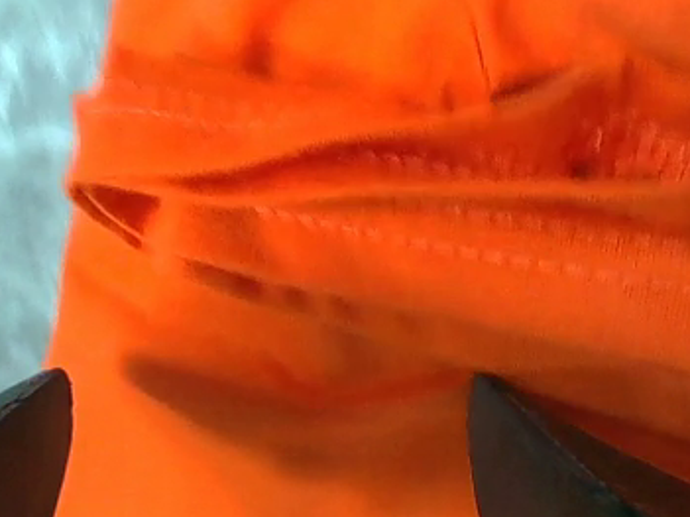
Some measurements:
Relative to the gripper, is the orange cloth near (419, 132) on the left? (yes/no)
no

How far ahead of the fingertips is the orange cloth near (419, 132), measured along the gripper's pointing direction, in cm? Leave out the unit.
1.8

